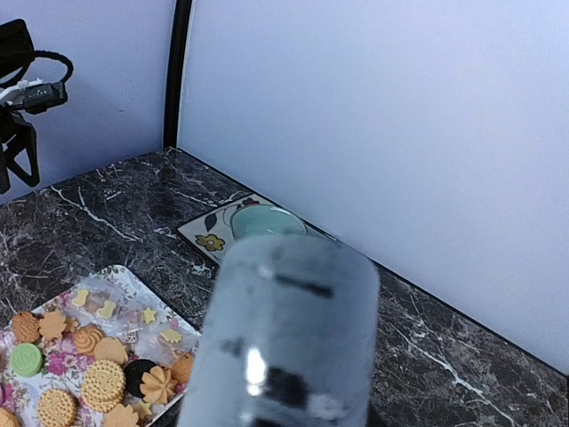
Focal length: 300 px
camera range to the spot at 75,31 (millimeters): 460
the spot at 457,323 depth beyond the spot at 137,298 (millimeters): 81
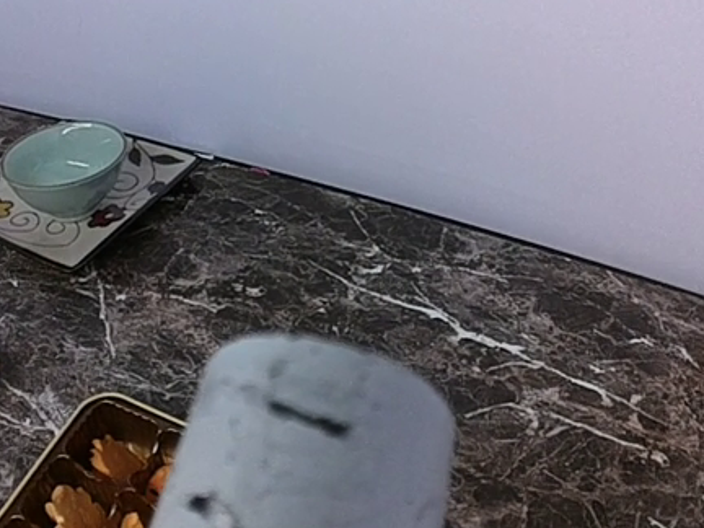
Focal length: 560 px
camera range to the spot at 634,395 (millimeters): 411
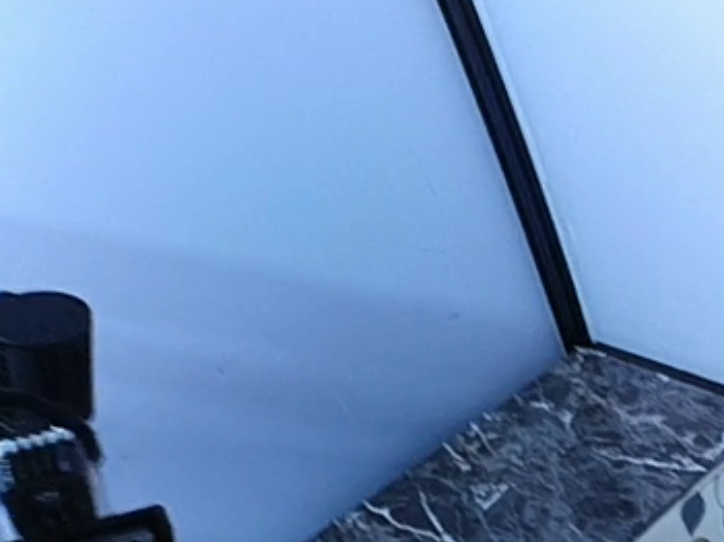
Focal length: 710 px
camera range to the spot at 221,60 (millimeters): 709
